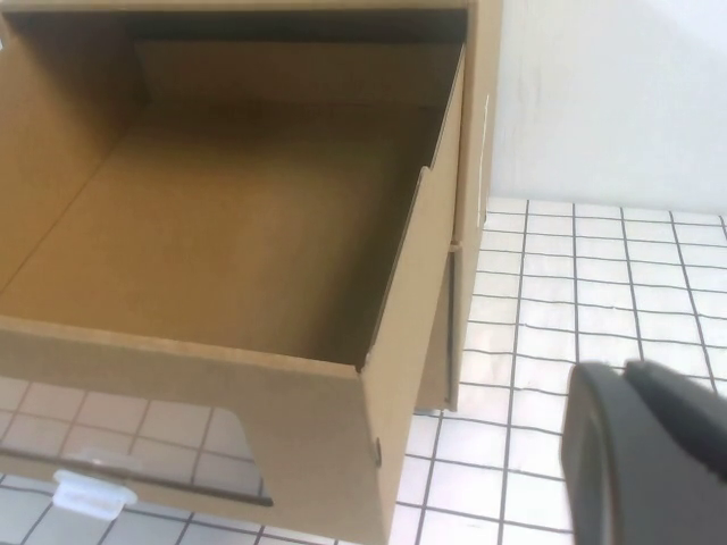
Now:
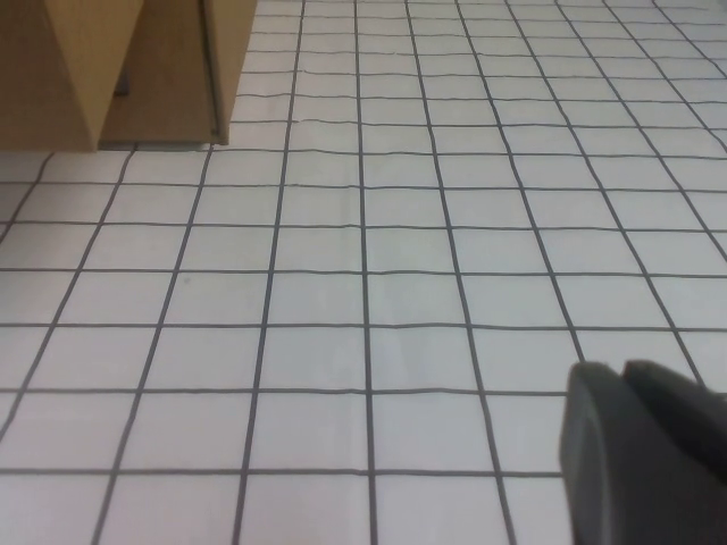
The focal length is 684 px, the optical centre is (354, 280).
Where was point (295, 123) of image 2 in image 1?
[517, 390]
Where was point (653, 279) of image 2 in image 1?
out of view
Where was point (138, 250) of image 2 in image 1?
hidden
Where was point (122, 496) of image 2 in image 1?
out of view
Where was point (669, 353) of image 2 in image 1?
out of view
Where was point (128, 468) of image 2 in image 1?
out of view
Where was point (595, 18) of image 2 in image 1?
out of view
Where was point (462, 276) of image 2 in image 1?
out of view
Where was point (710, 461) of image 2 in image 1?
on the gripper
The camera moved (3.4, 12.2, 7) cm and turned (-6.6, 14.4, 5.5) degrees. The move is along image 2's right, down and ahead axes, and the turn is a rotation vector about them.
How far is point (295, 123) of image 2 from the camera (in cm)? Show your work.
Match in image 1: (517, 390)
Lens distortion: small
Corrected for the turn = (517, 390) rotated by (6.6, -14.4, -5.5) degrees = (347, 301)
Parallax in y = 301 - 123 = 178 px
Pixels from centre = 301 - 280 = 21 px
Depth = (focal length · move down - pixels from centre · move ahead) / parallax = (684 · 12.2 - 21 · 7) / 178 = (8344.8 - 147) / 178 = 8197.8 / 178 = 46.1 cm
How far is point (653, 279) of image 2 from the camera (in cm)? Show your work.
Match in image 1: out of view, so can't triangulate
Estimated depth ≈ 34.4 cm
